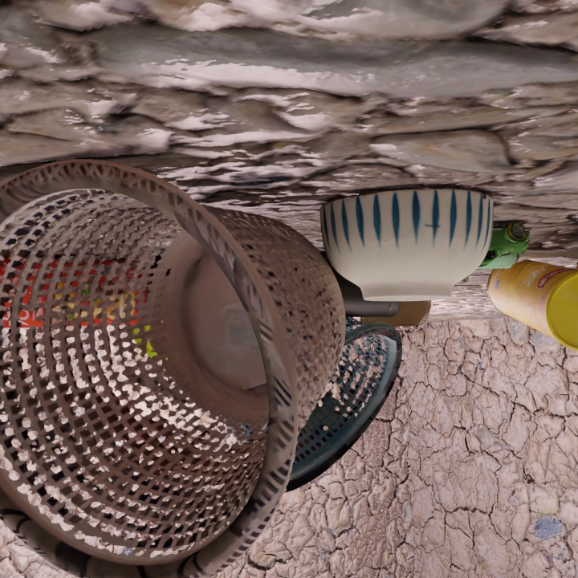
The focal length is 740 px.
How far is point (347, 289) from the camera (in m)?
0.686
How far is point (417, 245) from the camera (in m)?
0.468
